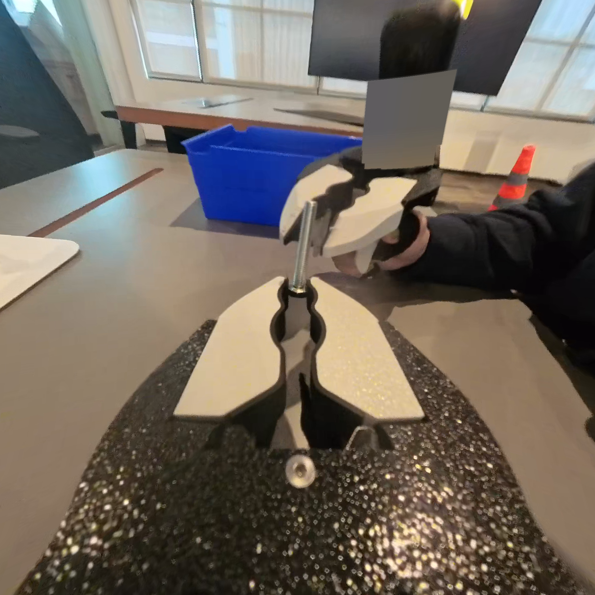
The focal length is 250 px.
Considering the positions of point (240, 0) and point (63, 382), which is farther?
point (240, 0)

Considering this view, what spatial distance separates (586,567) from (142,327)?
1.019 feet

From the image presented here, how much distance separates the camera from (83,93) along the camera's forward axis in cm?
297.2

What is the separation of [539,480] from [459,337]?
114mm

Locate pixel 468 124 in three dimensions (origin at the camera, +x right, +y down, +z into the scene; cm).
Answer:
(222.3, -225.5, 325.3)

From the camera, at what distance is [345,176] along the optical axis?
0.178m

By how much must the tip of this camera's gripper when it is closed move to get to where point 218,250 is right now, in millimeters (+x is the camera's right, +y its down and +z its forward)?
(-101, -51, 176)

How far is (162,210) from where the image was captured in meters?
0.401

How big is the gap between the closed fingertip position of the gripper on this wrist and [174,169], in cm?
58.8

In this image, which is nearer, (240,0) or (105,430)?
(105,430)

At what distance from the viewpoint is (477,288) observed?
0.996ft

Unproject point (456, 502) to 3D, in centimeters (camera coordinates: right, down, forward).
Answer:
(2.9, 3.7, 4.6)

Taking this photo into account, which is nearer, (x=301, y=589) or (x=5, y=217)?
(x=301, y=589)

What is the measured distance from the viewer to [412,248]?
0.843 ft

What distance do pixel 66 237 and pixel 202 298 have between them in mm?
221

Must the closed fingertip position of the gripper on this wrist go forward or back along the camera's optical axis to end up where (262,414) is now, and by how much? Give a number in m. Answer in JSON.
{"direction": "back", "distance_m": 0.074}

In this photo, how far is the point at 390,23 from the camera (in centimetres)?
15.5

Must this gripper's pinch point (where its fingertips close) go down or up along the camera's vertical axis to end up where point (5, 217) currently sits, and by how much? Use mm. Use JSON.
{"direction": "up", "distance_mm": 100}

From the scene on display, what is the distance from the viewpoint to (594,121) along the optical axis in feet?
10.504

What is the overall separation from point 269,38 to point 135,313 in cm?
417.6

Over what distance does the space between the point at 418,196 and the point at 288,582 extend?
0.169 meters

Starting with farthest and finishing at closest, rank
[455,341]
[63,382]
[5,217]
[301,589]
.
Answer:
[5,217]
[455,341]
[63,382]
[301,589]

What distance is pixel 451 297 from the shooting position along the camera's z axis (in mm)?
287

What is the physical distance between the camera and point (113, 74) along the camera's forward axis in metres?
3.032

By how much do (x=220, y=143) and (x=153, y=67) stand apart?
4.250 metres

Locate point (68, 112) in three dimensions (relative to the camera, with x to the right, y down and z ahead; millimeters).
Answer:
(-876, -707, 956)

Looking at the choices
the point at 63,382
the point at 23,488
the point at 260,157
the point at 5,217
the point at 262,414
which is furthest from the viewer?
the point at 5,217
